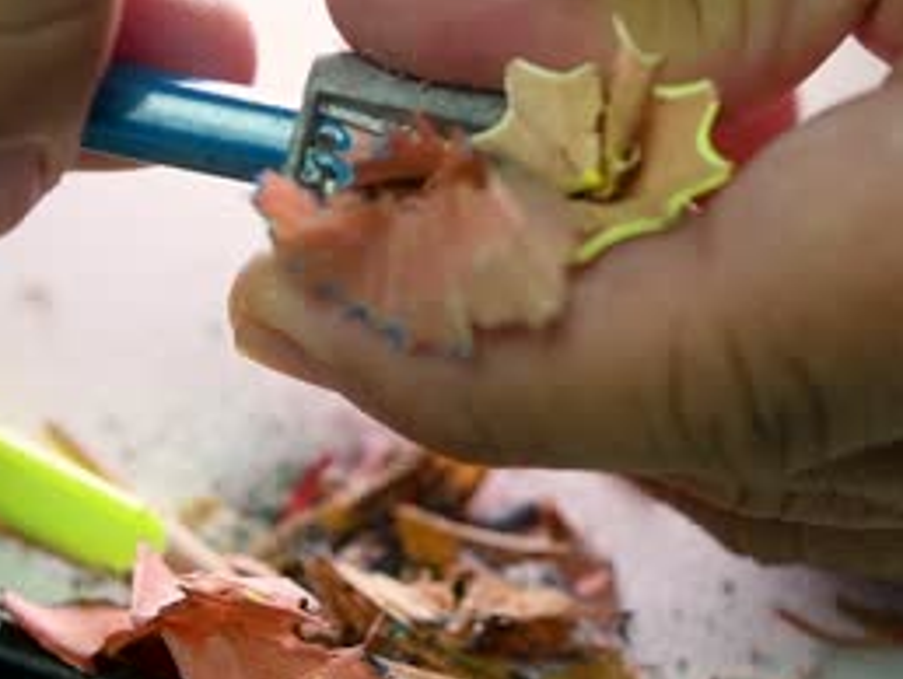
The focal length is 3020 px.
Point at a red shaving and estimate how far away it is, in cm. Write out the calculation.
Position in the image: (428, 243)
Edges: (264, 215), (565, 264)
Apparent size = √((565 − 264)² + (264 − 215)²) = 305 px
Physical size ≈ 2.4 cm
Distance = focal length × physical size ÷ apparent size = 3020 × 2.4 ÷ 305 = 23.8 cm
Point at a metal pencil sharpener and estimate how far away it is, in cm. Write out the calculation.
Position in the image: (372, 117)
Edges: (292, 138), (502, 96)
Apparent size = √((502 − 292)² + (138 − 96)²) = 214 px
Physical size ≈ 1.8 cm
Distance = focal length × physical size ÷ apparent size = 3020 × 1.8 ÷ 214 = 25.4 cm
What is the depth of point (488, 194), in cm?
23.8
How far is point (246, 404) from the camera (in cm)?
32.7
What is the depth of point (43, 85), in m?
0.257
